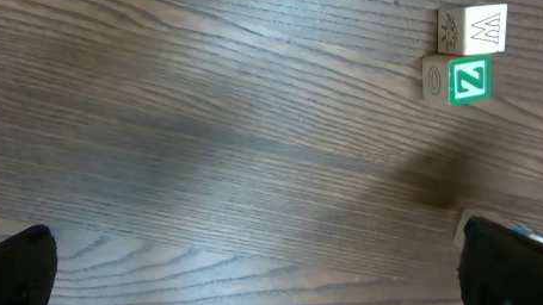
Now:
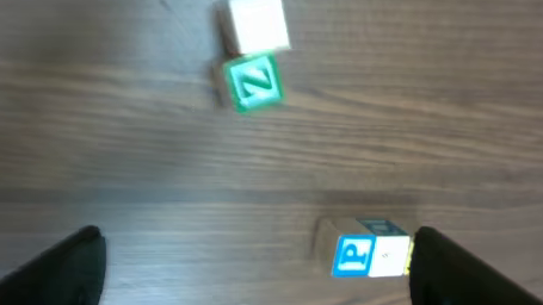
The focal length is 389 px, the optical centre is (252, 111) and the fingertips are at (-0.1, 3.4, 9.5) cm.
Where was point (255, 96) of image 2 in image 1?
[467, 93]
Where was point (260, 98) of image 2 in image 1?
[470, 95]
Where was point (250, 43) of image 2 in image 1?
[472, 47]
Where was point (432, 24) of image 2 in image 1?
out of view
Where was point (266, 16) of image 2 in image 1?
[493, 25]
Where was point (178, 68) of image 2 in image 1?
[395, 59]
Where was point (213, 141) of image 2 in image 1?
[407, 126]
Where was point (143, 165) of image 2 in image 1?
[348, 136]
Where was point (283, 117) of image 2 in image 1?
[467, 116]
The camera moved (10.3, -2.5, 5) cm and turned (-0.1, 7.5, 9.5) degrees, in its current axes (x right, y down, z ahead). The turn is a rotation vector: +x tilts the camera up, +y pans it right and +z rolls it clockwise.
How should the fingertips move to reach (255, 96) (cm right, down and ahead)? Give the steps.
Match in image 1: (467, 93)
Lens distortion: small
With the camera's turn undone = (467, 93) rotated by (0.1, -7.5, -9.5) degrees = (399, 64)
Shift in x = 399 - 255 = 144 px
Pixels from centre = 399 - 252 = 147 px
Depth = (focal length * move right - pixels from centre * move ahead) / shift = (389 * 10.3 - 147 * 5) / 144 = (4006.7 - 735) / 144 = 3271.7 / 144 = 22.7 cm
Right of the camera = (x - centre x) * depth / focal length = (255 - 252) * 22.7 / 389 = 0.2 cm
Down from the camera = (y - centre y) * depth / focal length = (96 - 111) * 22.7 / 389 = -0.9 cm
From the fingertips = (right, down, depth) - fingertips = (0.2, -0.9, 22.7) - (-0.1, 3.4, 9.5) = (0.3, -4.3, 13.2) cm
Between the fingers? no
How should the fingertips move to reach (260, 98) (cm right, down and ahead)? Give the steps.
Match in image 1: (470, 95)
Lens distortion: small
With the camera's turn undone = (470, 95) rotated by (0.1, -7.5, -9.5) degrees = (402, 66)
Shift in x = 402 - 260 = 142 px
Pixels from centre = 402 - 252 = 150 px
Depth = (focal length * move right - pixels from centre * move ahead) / shift = (389 * 10.3 - 150 * 5) / 142 = (4006.7 - 750) / 142 = 3256.7 / 142 = 22.9 cm
Right of the camera = (x - centre x) * depth / focal length = (260 - 252) * 22.9 / 389 = 0.5 cm
Down from the camera = (y - centre y) * depth / focal length = (98 - 111) * 22.9 / 389 = -0.8 cm
From the fingertips = (right, down, depth) - fingertips = (0.5, -0.8, 22.9) - (-0.1, 3.4, 9.5) = (0.6, -4.2, 13.4) cm
Between the fingers? no
